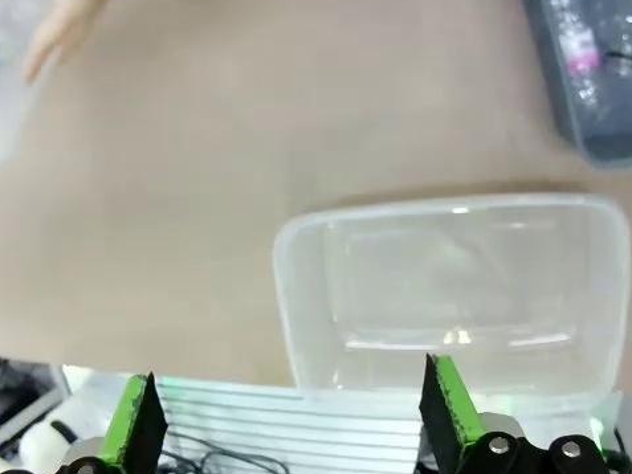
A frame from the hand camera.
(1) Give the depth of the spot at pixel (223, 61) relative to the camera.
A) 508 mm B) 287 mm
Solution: A) 508 mm
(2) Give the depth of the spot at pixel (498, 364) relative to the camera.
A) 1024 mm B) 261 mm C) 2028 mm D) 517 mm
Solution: D) 517 mm
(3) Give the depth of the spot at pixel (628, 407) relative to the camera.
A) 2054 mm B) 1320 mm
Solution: B) 1320 mm
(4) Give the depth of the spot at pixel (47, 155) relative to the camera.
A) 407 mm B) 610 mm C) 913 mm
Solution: B) 610 mm
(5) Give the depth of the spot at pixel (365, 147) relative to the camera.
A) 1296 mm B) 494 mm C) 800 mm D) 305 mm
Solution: B) 494 mm
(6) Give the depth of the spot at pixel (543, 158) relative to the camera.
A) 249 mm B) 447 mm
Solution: B) 447 mm
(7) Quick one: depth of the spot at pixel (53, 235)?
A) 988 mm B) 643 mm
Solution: B) 643 mm
